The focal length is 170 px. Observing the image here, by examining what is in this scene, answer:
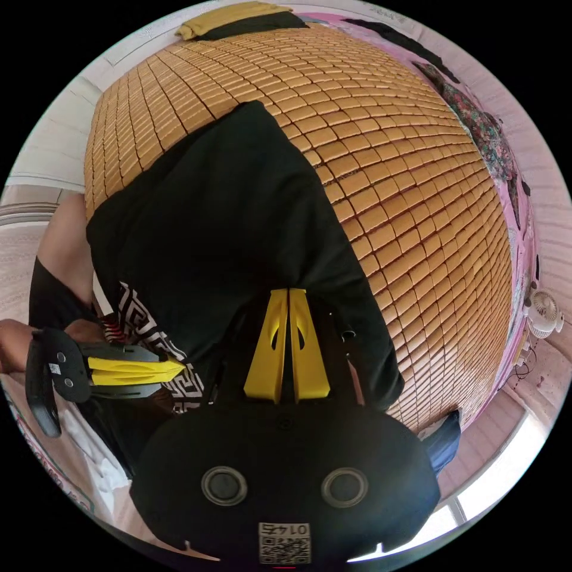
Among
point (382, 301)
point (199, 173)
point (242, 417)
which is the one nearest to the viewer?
point (242, 417)

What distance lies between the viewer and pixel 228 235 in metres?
0.14

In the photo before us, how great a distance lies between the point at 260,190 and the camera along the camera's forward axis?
13.6 cm

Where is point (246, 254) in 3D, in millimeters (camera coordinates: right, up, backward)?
(-36, 34, -148)

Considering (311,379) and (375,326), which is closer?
(311,379)

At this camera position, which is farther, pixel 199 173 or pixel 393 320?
pixel 393 320

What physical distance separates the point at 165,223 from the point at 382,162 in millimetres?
244

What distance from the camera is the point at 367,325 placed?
0.16 meters

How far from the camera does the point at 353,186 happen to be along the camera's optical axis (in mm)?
143

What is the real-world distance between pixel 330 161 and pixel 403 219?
102mm

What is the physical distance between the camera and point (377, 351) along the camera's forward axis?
166mm

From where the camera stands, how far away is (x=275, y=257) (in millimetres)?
148

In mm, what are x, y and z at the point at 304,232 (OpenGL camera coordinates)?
(16, 54, -145)

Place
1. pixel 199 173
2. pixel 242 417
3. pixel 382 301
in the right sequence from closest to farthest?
pixel 242 417, pixel 199 173, pixel 382 301

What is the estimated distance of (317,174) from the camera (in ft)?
0.45

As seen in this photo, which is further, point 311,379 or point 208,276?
point 208,276

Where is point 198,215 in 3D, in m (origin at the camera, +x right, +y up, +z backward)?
(-0.084, 0.073, -0.138)

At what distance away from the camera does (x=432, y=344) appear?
186 mm

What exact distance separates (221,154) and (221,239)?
0.295 feet

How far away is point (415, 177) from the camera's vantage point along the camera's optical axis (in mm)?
139

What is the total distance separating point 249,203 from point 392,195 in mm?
153

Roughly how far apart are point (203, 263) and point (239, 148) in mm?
119

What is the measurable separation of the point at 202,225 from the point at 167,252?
1.88 inches
